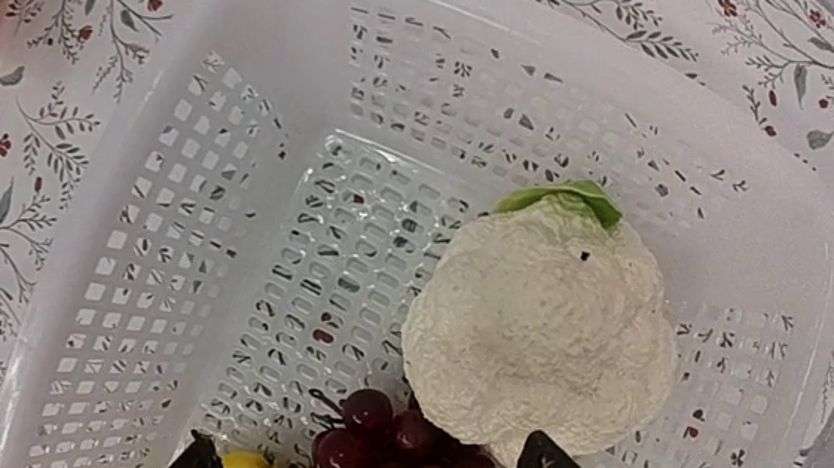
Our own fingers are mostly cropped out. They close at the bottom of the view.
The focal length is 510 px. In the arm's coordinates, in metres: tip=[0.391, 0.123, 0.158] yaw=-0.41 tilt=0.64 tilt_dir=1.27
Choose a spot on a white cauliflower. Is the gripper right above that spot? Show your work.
White cauliflower: pixel (535, 330)
Going straight down, the gripper lands at: (392, 369)
Offset right in the picture ≈ 0.050 m
Offset up in the picture ≈ 0.022 m
Picture right, in the arm's axes = (cos(yaw), sin(yaw)) = (cos(-0.41), sin(-0.41)) = (0.917, -0.399)
Picture up, in the arm's axes = (-sin(yaw), cos(yaw)) = (0.399, 0.917)
Move = offset right * picture right + offset up * picture up = 0.050 * (0.917, -0.399) + 0.022 * (0.399, 0.917) = (0.055, 0.000) m
New position = tip + move = (0.391, 0.123) + (0.055, 0.000) = (0.446, 0.123) m
Length of the move = sqrt(0.055^2 + 0.000^2) = 0.055 m
Lined up (within 0.02 m)? 0.055 >= 0.02, so no
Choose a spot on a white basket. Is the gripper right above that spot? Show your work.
White basket: pixel (348, 101)
Going straight down, the gripper lands at: (392, 369)
Offset right in the picture ≈ -0.015 m
Offset up in the picture ≈ 0.121 m
Picture right, in the arm's axes = (cos(yaw), sin(yaw)) = (cos(-0.41), sin(-0.41)) = (0.917, -0.399)
Picture up, in the arm's axes = (-sin(yaw), cos(yaw)) = (0.399, 0.917)
Move = offset right * picture right + offset up * picture up = -0.015 * (0.917, -0.399) + 0.121 * (0.399, 0.917) = (0.035, 0.117) m
New position = tip + move = (0.391, 0.123) + (0.035, 0.117) = (0.426, 0.240) m
Length of the move = sqrt(0.035^2 + 0.117^2) = 0.122 m
Lined up (within 0.02 m)? 0.122 >= 0.02, so no
